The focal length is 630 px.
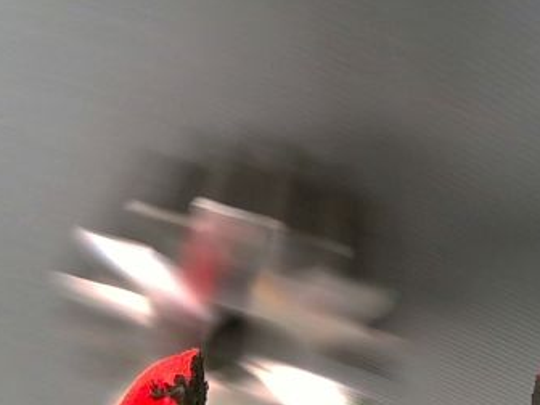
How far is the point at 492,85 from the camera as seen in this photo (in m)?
0.110

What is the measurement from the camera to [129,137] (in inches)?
4.72

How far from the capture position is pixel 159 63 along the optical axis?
0.370 ft

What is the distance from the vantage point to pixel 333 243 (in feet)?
0.418

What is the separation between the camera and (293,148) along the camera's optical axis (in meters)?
0.118

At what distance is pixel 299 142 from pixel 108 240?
0.148 ft

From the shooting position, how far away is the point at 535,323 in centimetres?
13.4

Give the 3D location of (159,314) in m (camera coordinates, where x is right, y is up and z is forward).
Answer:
(-0.024, -0.024, 0.138)

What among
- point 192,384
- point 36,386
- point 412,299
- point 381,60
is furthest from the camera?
point 36,386

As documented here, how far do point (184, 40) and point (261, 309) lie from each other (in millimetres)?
58

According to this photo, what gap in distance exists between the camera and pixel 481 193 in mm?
120

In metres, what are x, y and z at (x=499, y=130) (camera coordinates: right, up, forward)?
(0.042, 0.013, 0.114)

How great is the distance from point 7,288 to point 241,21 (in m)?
0.080

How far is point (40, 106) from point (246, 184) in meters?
0.040

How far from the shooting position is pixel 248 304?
0.134 m

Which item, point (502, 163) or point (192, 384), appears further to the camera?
point (502, 163)

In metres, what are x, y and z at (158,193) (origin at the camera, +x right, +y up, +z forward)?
(-0.022, 0.002, 0.125)

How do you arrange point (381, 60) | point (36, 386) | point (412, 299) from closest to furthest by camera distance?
point (381, 60) < point (412, 299) < point (36, 386)

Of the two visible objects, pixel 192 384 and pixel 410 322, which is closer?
pixel 192 384

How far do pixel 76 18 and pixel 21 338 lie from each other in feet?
0.255

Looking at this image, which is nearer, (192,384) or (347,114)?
(192,384)

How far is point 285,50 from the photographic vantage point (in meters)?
0.110

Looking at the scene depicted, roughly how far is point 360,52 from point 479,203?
0.126ft
